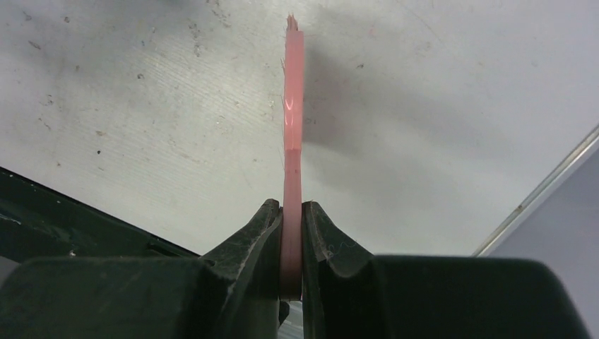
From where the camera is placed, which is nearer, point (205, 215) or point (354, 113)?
point (354, 113)

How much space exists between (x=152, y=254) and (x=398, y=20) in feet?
1.237

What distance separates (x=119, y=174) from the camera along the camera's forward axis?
1.120 ft

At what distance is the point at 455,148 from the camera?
30.1 cm

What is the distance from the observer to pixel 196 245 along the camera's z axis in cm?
37.4

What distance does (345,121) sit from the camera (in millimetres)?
299

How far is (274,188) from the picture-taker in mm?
335

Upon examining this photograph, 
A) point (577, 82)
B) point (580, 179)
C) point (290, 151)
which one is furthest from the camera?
point (580, 179)

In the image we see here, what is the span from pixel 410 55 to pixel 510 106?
107mm

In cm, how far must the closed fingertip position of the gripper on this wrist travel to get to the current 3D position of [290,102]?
5.3

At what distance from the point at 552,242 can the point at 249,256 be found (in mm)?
384

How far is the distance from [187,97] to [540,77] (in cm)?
32.6

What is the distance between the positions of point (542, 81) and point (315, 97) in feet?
0.668

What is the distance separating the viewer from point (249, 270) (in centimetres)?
6.7

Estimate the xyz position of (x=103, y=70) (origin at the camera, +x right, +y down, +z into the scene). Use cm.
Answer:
(-18.9, -9.6, 29.5)

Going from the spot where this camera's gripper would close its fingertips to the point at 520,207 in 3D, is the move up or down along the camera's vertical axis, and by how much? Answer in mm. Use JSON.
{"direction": "down", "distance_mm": 23}

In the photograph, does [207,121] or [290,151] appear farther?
[207,121]

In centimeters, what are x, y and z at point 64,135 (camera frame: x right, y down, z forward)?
(-25.1, -3.6, 32.6)

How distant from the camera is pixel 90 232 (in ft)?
1.240

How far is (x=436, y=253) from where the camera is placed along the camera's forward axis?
0.352 metres

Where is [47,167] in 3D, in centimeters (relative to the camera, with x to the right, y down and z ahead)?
(-28.4, -0.2, 34.4)

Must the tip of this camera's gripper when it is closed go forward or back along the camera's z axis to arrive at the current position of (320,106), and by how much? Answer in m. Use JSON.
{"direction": "forward", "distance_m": 0.145}

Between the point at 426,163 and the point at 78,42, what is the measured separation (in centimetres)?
35.7

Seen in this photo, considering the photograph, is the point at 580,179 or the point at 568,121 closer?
the point at 568,121

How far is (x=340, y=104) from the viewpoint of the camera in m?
0.292

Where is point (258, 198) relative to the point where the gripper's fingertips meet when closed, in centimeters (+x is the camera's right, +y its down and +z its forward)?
(-4.0, 1.5, 19.2)

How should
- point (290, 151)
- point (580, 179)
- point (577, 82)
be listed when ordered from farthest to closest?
point (580, 179) > point (577, 82) > point (290, 151)
